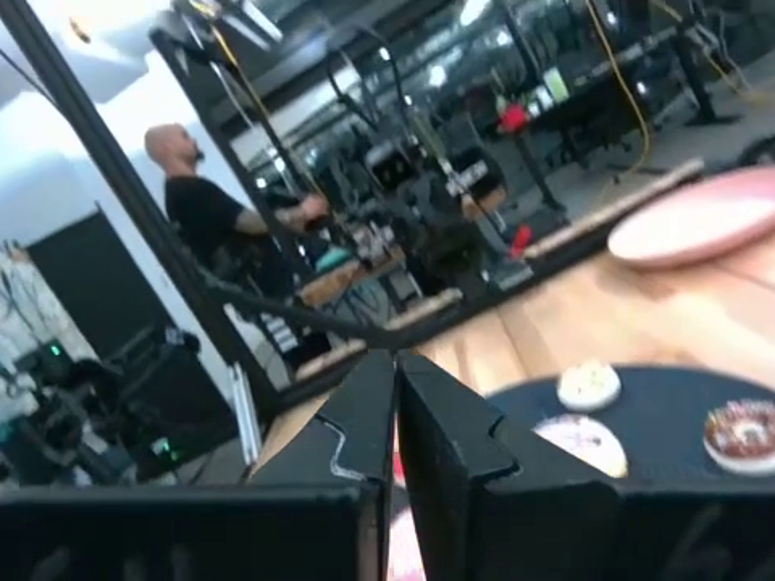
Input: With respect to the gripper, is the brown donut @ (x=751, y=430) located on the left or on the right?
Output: right
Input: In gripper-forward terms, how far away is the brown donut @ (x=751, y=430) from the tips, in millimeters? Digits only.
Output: 158
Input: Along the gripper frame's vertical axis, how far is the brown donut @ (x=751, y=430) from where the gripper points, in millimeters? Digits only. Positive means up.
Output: -127
